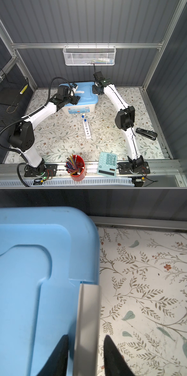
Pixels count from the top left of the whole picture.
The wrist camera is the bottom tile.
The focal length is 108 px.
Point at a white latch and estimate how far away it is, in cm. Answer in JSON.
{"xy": [86, 310], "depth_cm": 9.2}
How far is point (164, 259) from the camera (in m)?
0.26
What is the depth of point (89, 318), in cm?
9.1
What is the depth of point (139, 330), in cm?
24.5
